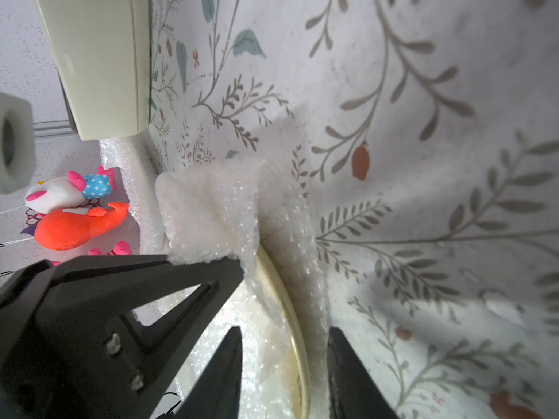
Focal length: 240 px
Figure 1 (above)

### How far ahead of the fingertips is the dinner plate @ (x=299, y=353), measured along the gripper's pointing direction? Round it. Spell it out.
two centimetres

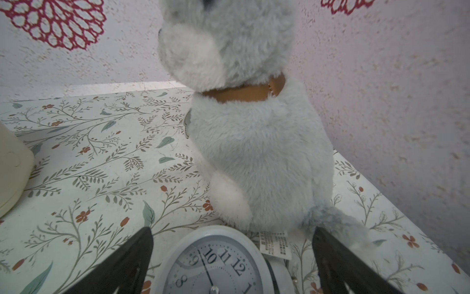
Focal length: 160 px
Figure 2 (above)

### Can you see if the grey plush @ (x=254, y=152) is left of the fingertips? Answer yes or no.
no

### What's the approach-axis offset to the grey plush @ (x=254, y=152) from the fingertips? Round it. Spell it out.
five centimetres

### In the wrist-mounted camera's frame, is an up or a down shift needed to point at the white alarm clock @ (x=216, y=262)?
down

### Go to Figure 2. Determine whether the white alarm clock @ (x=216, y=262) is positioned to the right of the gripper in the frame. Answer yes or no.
no

